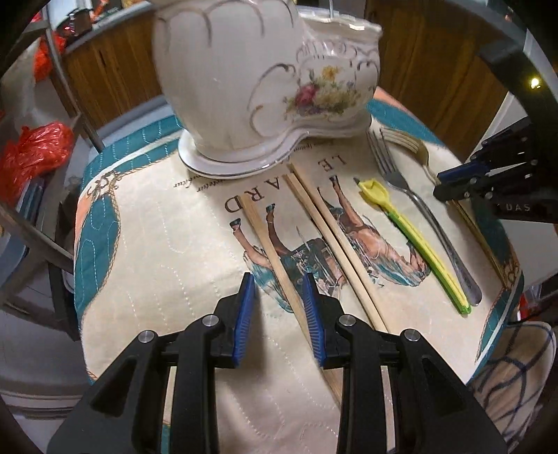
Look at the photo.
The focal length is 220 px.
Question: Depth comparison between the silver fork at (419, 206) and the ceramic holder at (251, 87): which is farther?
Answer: the silver fork

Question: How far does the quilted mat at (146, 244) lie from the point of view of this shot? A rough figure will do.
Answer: ~14 centimetres

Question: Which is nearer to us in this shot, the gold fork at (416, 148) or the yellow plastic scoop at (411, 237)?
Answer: the yellow plastic scoop

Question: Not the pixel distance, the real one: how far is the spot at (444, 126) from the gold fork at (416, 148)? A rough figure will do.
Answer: ~35 centimetres

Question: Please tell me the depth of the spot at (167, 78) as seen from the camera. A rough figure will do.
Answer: ~8 centimetres

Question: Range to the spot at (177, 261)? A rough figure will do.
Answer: ~13 centimetres

